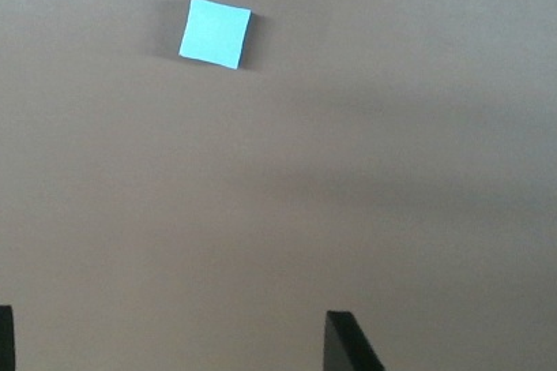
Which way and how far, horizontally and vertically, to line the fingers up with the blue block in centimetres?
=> 2.2 cm right and 13.7 cm up
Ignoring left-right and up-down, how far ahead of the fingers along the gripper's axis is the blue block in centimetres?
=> about 36.8 cm
